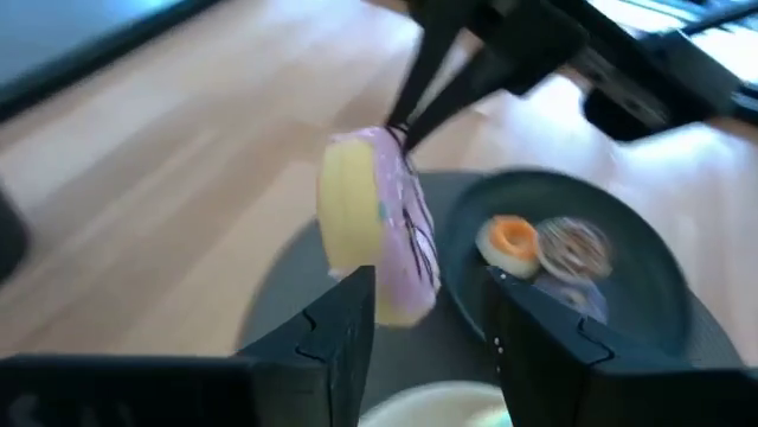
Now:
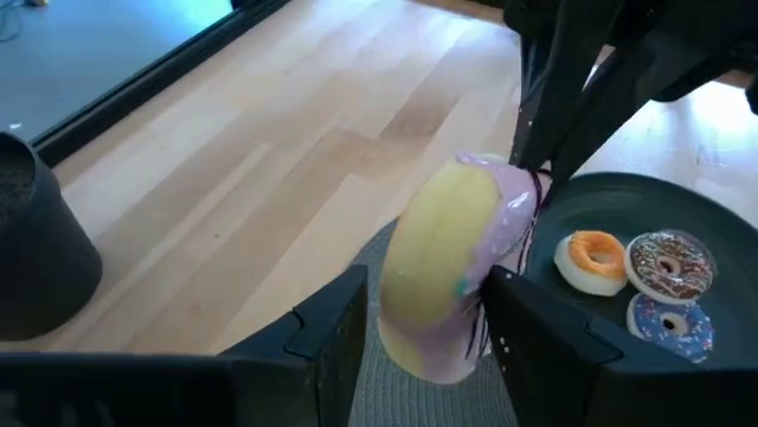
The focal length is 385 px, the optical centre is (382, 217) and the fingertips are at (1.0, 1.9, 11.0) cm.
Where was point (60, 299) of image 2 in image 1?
out of view
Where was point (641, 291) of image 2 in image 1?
[549, 271]
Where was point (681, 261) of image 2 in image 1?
[581, 245]
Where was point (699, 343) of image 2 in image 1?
[593, 316]
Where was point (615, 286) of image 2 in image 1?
[528, 267]
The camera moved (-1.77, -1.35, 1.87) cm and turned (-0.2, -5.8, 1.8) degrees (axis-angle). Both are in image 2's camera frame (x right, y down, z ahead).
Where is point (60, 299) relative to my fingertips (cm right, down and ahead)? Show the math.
Same point in image 1: out of view, so can't triangulate
Depth ≈ 24.6 cm
Right of the camera ≈ -20.9 cm
Down from the camera ≈ 5.3 cm
Offset = (right, down, depth) - fingertips = (-20.9, 5.3, 24.6) - (1.0, 1.9, 11.0) = (-21.9, 3.4, 13.6) cm
Between the fingers? no
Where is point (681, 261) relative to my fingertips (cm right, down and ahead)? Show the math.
Same point in image 1: (581, 245)
Lens distortion: small
Corrected for the turn = (581, 245) rotated by (0.2, 5.8, -1.8) degrees = (634, 238)
Parallax in x = 634 - 681 = -47 px
Pixels from centre = 634 - 382 = 252 px
Depth = (focal length × move right - pixels from centre × move ahead) / parallax = (385 × (-1.77) - 252 × 1.87) / (-47) = (-681.45 - 471.24) / (-47) = -1152.69 / (-47) = 24.5 cm
Right of the camera ≈ 19.3 cm
Down from the camera ≈ 2.8 cm
Offset = (right, down, depth) - fingertips = (19.3, 2.8, 24.5) - (1.0, 1.9, 11.0) = (18.3, 0.9, 13.5) cm
Between the fingers? no
